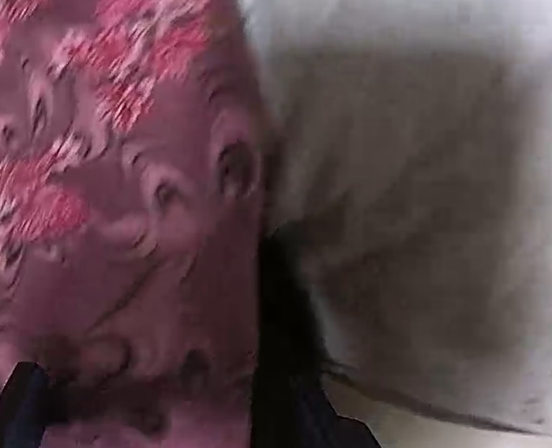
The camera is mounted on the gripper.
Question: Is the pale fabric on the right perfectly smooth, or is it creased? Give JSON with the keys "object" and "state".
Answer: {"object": "pale fabric on the right", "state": "creased"}

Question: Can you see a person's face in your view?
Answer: No, there's no face in view.

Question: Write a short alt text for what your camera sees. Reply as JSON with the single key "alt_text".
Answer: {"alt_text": "Blurry close-up of purplish-pink patterned fabric beside plain pale fabric, with a dark gap between them"}

Question: Of the two, the point at (100,53) and the point at (510,29), which one is farther back?
Answer: the point at (100,53)

